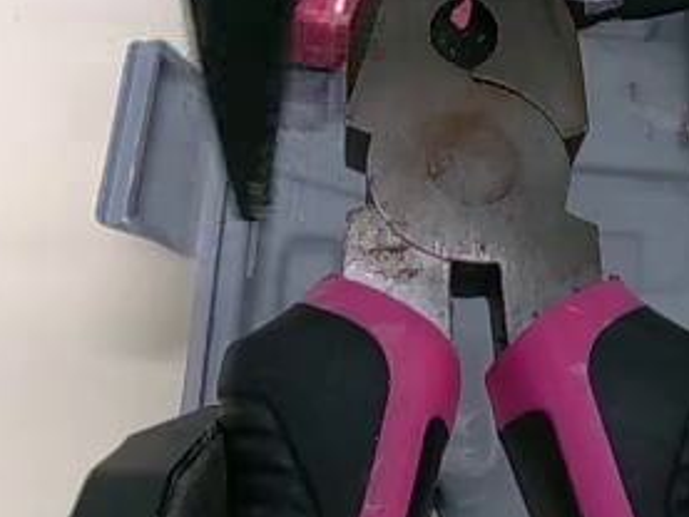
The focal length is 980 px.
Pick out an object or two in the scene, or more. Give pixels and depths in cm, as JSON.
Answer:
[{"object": "pliers", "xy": [451, 180], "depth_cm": 11.0}]

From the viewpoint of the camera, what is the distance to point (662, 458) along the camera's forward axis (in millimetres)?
81

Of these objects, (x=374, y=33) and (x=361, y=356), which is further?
(x=374, y=33)

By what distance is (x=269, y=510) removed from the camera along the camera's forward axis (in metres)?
0.08

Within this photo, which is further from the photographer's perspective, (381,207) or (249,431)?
(381,207)

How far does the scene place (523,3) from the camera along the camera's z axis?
12.0cm

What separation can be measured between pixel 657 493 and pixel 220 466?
0.04 meters

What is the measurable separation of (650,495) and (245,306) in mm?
119

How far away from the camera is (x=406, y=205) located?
109 mm

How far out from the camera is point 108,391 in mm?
194

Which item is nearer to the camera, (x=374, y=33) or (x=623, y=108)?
(x=374, y=33)

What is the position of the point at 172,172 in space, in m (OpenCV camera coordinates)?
(-0.032, -0.016, 0.184)

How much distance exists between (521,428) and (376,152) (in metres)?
0.04

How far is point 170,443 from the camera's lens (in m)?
0.09

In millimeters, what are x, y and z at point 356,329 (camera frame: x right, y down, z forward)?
(1, 6, 88)

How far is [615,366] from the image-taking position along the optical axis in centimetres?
8.5

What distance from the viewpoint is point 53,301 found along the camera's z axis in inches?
7.95
